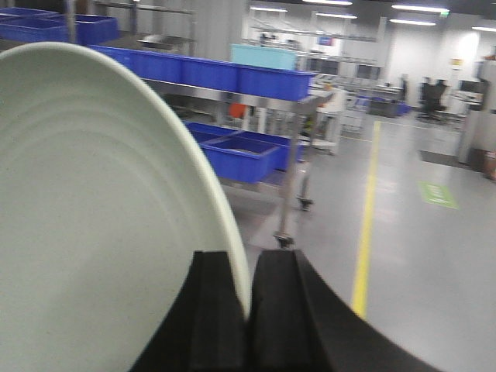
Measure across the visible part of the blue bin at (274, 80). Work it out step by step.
Real size ≈ 11.3 cm
Edge pixels: (273, 98), (275, 70)
Apparent size = √((275 − 273)² + (98 − 70)²) = 28 px
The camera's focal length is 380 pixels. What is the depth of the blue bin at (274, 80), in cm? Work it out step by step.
Depth = focal length × real size / apparent size = 380 × 11.3 / 28 = 153.4 cm
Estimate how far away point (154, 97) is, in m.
0.133
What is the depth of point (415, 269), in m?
2.490
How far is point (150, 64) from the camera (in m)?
1.696
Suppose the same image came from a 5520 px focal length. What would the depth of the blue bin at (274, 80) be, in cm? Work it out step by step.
Depth = focal length × real size / apparent size = 5520 × 11.3 / 28 = 2227.7 cm
